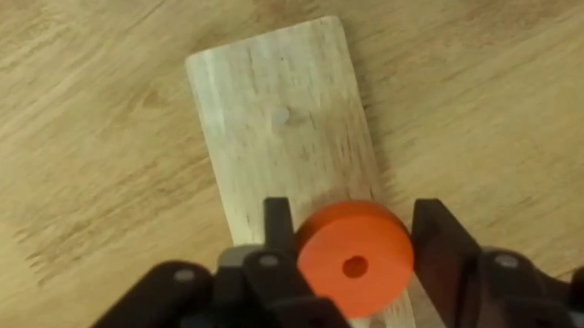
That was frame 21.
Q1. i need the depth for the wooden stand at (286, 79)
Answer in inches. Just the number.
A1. 6.9

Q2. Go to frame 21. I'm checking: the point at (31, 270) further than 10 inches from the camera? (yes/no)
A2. no

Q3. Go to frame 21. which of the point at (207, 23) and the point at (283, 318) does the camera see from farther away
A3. point at (207, 23)

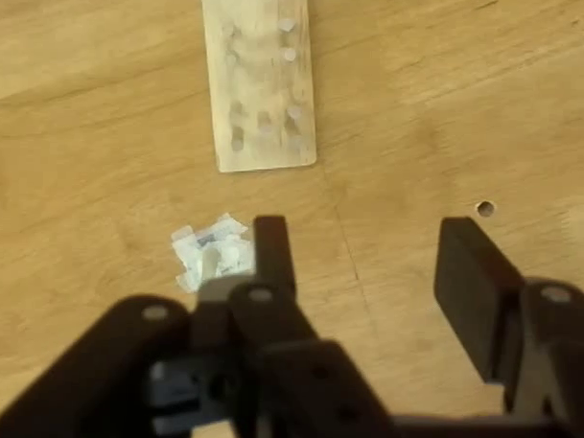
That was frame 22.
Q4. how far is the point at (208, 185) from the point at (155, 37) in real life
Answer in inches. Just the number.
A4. 3.4

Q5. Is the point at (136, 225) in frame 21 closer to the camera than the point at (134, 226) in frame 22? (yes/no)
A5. yes

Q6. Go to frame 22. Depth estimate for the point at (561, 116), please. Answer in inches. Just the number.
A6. 15.6

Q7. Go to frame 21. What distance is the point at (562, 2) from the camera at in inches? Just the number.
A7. 7.9

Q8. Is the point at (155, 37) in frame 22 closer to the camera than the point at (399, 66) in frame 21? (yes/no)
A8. no

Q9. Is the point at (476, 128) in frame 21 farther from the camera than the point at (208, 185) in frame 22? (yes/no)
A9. no

